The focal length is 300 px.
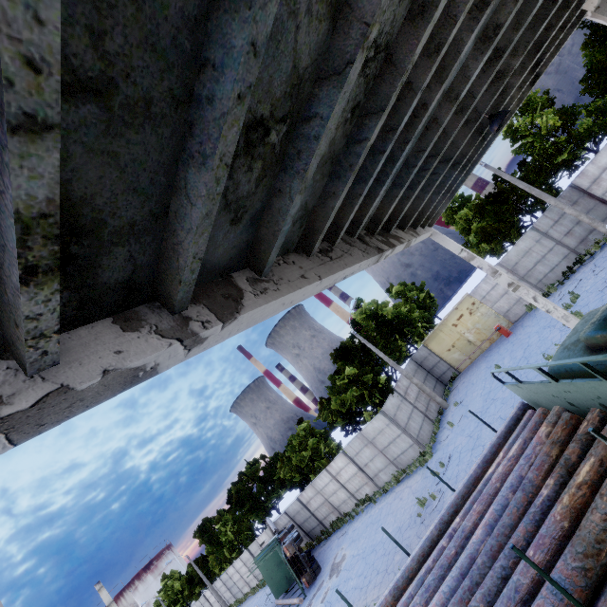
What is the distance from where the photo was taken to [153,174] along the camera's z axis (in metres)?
1.90

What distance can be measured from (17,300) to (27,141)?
0.75 metres

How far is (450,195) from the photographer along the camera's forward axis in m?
11.0

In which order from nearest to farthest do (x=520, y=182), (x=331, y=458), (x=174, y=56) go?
(x=174, y=56) → (x=520, y=182) → (x=331, y=458)

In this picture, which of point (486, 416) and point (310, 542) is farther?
point (310, 542)

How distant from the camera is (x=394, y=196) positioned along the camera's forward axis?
6.79 metres

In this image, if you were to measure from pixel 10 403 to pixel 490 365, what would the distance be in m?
24.2

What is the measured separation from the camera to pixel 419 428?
21000 millimetres

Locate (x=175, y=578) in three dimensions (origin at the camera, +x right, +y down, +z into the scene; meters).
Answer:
(-24.97, 53.74, 59.41)

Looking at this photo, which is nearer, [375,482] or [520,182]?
[520,182]

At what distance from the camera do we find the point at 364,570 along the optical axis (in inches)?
620

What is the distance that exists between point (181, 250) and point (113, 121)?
883 millimetres

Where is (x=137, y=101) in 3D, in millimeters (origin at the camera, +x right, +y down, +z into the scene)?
(-860, -1046, 1567)

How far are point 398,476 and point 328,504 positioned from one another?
29.4 feet

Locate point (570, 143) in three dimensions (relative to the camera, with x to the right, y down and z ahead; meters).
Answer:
(18.60, -11.13, 21.14)

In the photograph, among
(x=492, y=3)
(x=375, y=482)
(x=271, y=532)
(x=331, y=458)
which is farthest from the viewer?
(x=271, y=532)

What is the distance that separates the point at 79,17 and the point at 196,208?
98 centimetres

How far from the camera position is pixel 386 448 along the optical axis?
2125 cm

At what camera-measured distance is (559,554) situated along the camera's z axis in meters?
3.40

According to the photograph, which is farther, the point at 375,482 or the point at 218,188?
the point at 375,482

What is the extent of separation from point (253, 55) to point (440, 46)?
3.64 metres

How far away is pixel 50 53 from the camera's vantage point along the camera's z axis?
99cm

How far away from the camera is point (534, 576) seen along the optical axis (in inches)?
134
